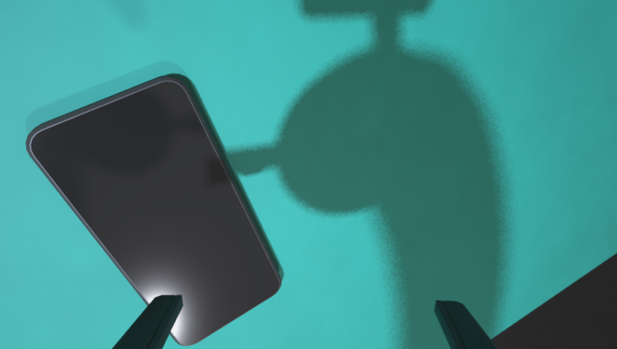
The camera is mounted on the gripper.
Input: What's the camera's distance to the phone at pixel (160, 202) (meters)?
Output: 0.171 meters.
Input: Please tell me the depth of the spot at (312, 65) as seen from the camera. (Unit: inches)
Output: 7.5 inches.
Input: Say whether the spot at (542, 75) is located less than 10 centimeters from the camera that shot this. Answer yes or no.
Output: No.
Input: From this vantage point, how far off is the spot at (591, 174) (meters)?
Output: 0.358 meters.
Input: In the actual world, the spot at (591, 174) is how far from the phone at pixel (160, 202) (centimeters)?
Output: 40.6 centimeters.
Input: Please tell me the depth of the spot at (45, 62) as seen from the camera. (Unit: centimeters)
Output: 14.2 centimeters.
